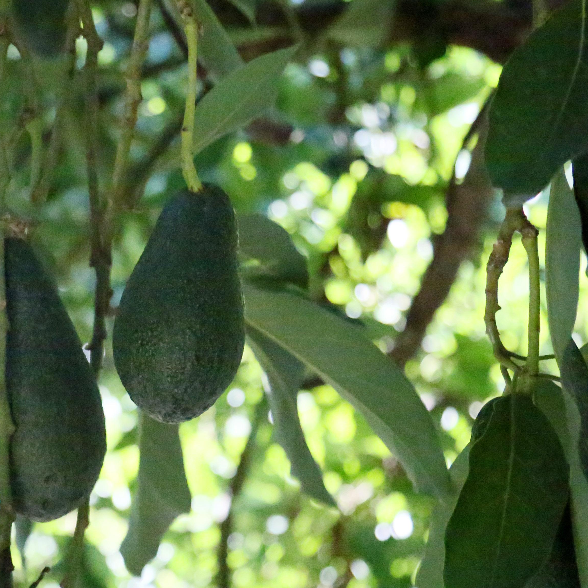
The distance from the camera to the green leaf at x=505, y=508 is 73.6 cm.
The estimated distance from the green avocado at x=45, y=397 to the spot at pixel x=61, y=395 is 0.8 cm.
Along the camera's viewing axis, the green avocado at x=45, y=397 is 80.7 cm out.
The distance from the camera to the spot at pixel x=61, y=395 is 80.9 cm.
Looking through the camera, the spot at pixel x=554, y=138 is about 70.4 cm away.
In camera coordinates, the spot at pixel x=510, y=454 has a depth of 76.3 cm.
